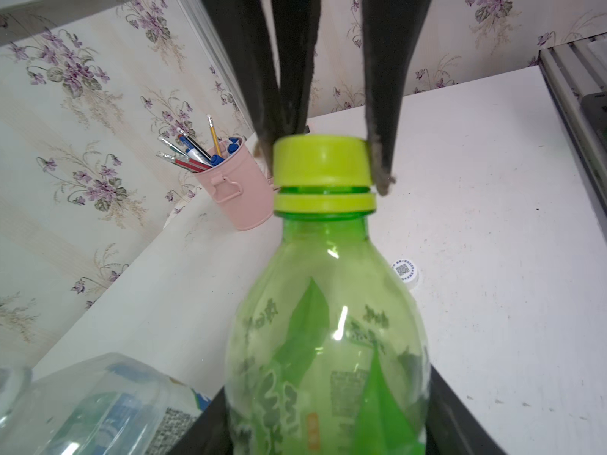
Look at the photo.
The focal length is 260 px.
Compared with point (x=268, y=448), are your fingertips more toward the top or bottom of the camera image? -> Top.
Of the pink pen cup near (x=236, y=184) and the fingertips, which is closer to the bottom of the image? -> The fingertips.
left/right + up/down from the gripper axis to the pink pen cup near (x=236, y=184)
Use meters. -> Left by 0.150m, down by 0.034m.
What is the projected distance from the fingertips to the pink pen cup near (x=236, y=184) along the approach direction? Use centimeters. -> Approximately 30.4cm.
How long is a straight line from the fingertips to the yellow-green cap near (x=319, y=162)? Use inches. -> Approximately 2.8in.
